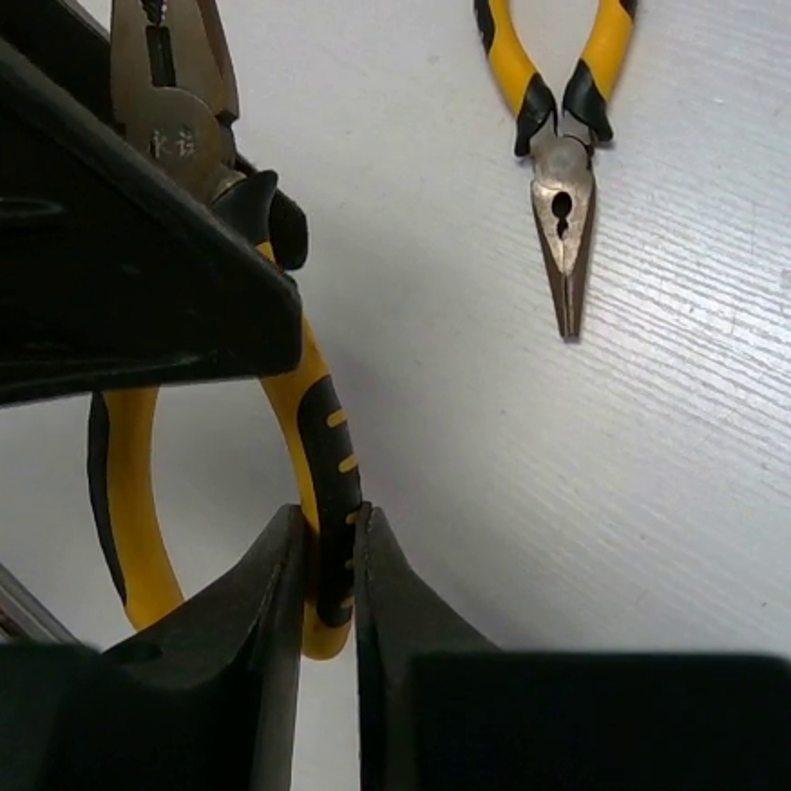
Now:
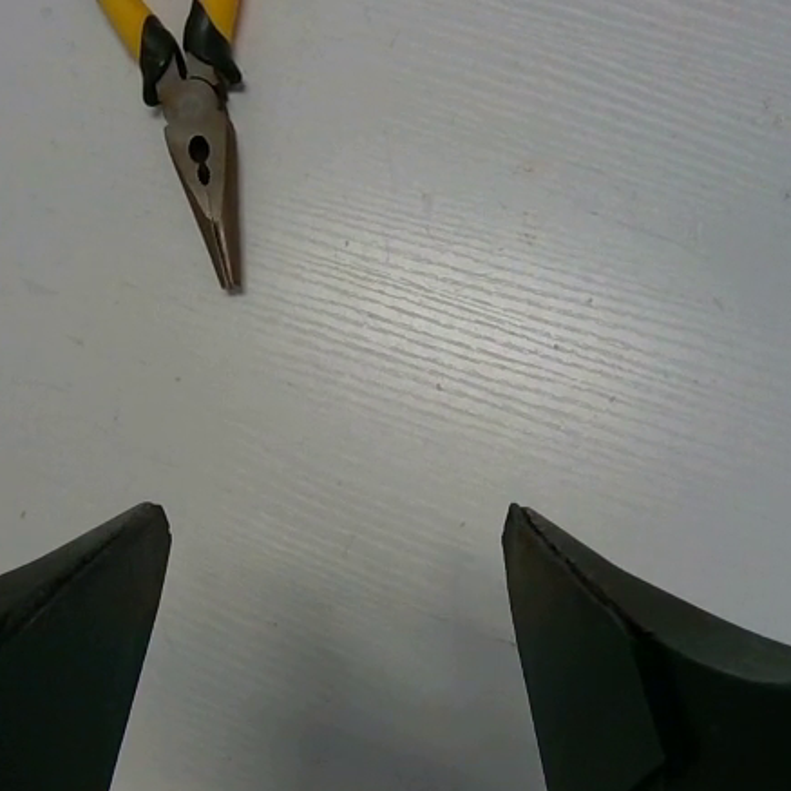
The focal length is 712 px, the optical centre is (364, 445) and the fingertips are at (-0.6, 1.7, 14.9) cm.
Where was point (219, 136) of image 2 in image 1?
[584, 194]
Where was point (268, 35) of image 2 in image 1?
[643, 92]
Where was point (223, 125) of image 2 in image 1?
[589, 185]
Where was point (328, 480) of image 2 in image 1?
[632, 533]
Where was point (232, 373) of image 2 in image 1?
[555, 416]
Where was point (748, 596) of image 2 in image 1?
out of view
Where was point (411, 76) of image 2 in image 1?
out of view
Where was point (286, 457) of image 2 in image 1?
[594, 502]
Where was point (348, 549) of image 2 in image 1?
[640, 601]
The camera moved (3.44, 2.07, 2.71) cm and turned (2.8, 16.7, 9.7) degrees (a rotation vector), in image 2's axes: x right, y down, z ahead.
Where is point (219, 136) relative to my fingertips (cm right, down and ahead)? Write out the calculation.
Match in image 1: (584, 194)
Lens distortion: small
With the camera's turn undone = (584, 194) rotated by (-2.8, -16.7, -9.7) degrees = (329, 226)
Parallax in x = 329 - 219 = 110 px
Pixels from centre = 329 - 364 = -35 px
Depth = (focal length * move right - pixels from centre * move ahead) / parallax = (712 * 3.44 - (-35) * 2.71) / 110 = (2449.28 - (-94.85)) / 110 = 2544.13 / 110 = 23.1 cm
Right of the camera = (x - centre x) * depth / focal length = (219 - 364) * 23.1 / 712 = -4.7 cm
Down from the camera = (y - centre y) * depth / focal length = (136 - 445) * 23.1 / 712 = -10.0 cm
Offset = (right, down, depth) - fingertips = (-4.7, -10.0, 23.1) - (-0.6, 1.7, 14.9) = (-4.1, -11.7, 8.2) cm
If I closed now, would that point be between the fingertips? no
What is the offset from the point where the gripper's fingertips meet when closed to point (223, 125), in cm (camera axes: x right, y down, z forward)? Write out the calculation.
Match in image 1: (589, 185)
Lens distortion: small
With the camera's turn undone = (589, 185) rotated by (-2.8, -16.7, -9.7) degrees = (333, 218)
Parallax in x = 333 - 223 = 110 px
Pixels from centre = 333 - 364 = -31 px
Depth = (focal length * move right - pixels from centre * move ahead) / parallax = (712 * 3.44 - (-31) * 2.71) / 110 = (2449.28 - (-84.01)) / 110 = 2533.29 / 110 = 23.0 cm
Right of the camera = (x - centre x) * depth / focal length = (223 - 364) * 23.0 / 712 = -4.6 cm
Down from the camera = (y - centre y) * depth / focal length = (125 - 445) * 23.0 / 712 = -10.3 cm
Offset = (right, down, depth) - fingertips = (-4.6, -10.3, 23.0) - (-0.6, 1.7, 14.9) = (-4.0, -12.0, 8.1) cm
If I closed now, would that point be between the fingertips? no
